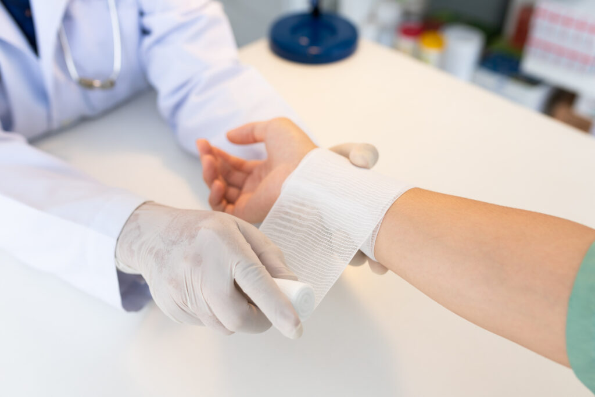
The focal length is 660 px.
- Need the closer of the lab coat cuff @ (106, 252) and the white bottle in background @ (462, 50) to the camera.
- the lab coat cuff
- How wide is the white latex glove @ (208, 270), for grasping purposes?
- approx. 90 mm
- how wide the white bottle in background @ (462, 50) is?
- approx. 68 mm
